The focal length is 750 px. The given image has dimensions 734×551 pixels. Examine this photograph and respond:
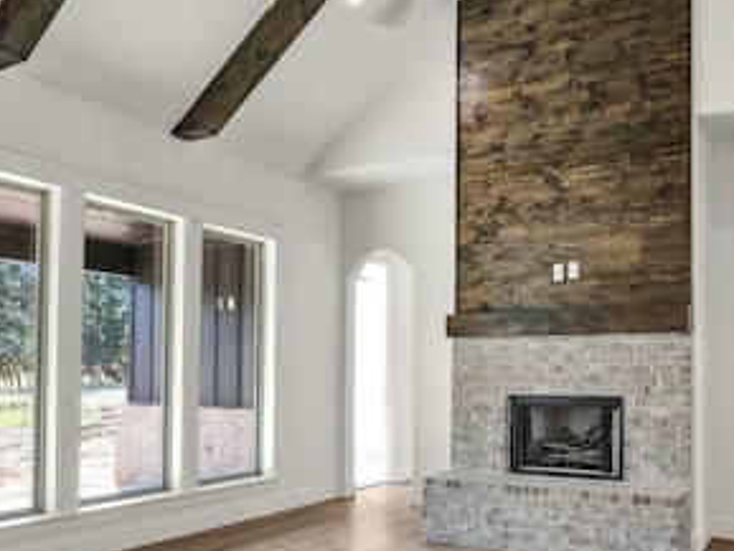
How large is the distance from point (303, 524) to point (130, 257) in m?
2.44

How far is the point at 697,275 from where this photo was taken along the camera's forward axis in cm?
497

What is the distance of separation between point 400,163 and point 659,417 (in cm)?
315

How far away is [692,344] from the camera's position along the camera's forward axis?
482cm

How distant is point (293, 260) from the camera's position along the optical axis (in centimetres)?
702

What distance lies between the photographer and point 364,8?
6.04 metres

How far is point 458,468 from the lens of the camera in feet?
18.6

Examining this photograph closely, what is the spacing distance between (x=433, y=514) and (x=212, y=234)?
9.54ft

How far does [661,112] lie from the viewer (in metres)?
5.07

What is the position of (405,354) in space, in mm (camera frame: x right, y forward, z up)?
(466, 8436, -905)

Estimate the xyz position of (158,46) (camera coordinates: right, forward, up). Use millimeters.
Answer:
(-1322, 5435, 1483)

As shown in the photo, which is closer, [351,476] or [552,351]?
[552,351]

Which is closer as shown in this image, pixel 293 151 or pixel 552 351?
pixel 552 351

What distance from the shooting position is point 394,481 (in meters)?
7.97

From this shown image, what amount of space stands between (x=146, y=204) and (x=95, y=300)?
79 cm

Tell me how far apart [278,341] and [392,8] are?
2.90 metres

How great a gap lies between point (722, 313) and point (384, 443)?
411 cm

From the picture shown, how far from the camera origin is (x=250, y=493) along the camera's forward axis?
6.40m

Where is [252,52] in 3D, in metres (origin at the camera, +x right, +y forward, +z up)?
(-0.75, 5.67, 1.55)

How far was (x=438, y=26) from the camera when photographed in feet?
21.2

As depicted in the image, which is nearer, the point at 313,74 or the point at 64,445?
the point at 64,445
